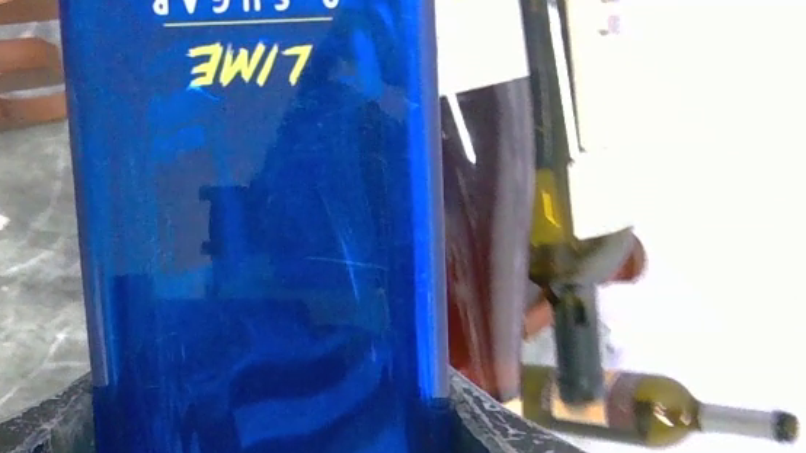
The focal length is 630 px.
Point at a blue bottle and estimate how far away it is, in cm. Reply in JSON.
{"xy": [250, 66], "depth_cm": 10.8}
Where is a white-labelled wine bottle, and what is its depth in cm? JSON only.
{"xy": [649, 412], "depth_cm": 59.5}
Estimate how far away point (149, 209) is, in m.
0.108
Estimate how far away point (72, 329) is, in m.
0.451
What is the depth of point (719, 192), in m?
0.577
